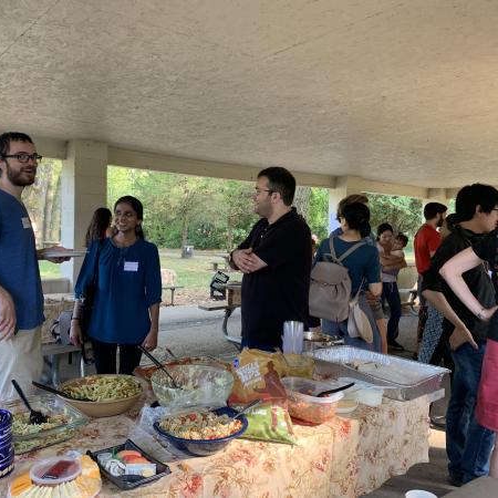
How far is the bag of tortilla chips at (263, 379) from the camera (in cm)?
133.8
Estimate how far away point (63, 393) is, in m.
1.286
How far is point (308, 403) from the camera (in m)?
1.302
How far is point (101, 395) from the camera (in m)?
1.340
